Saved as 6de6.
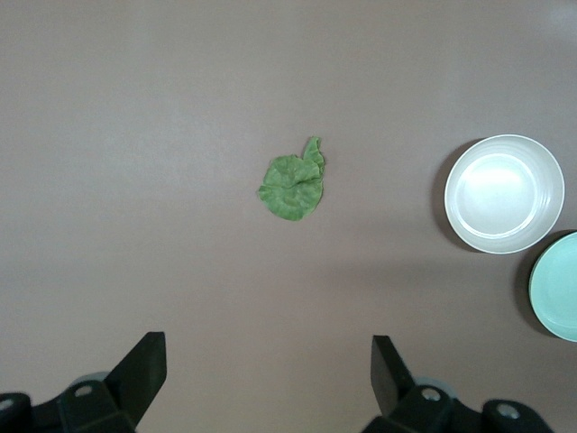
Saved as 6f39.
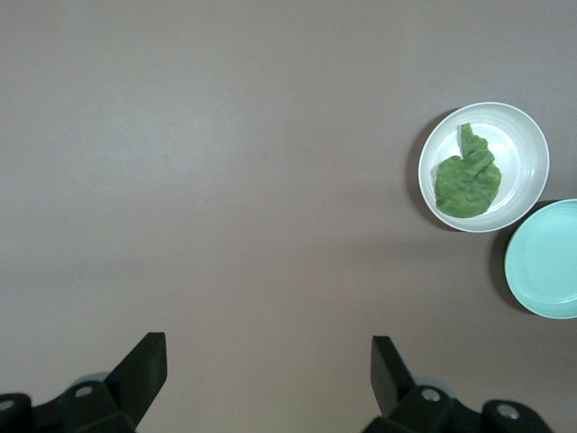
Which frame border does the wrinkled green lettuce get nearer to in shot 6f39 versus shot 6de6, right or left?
Right.
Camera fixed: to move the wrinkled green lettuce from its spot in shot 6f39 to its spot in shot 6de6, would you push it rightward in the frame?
No.
